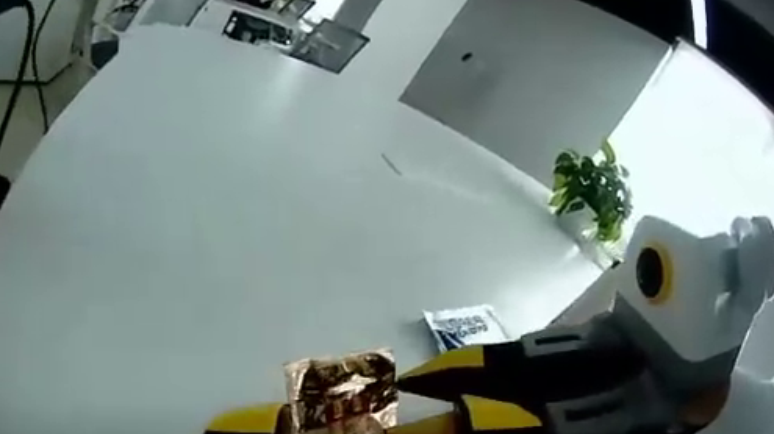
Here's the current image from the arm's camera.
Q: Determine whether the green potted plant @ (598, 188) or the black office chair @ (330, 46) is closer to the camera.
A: green potted plant
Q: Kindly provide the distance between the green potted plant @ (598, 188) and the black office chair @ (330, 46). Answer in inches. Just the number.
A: 71.4
